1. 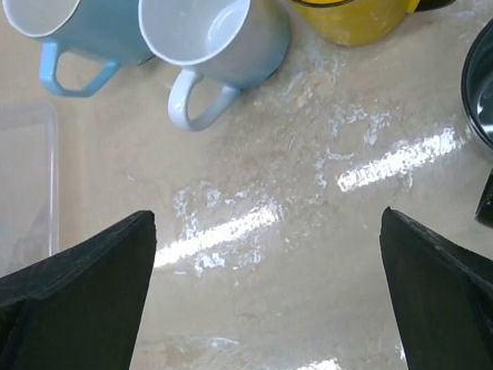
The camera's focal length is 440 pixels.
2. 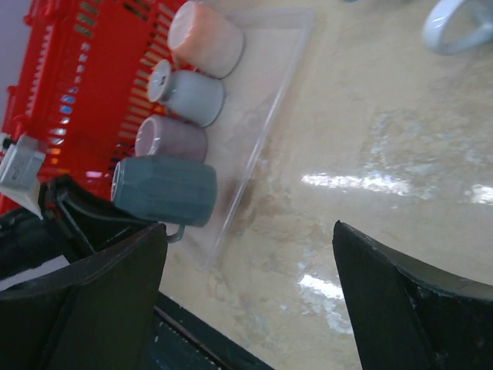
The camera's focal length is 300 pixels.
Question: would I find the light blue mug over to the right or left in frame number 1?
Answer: left

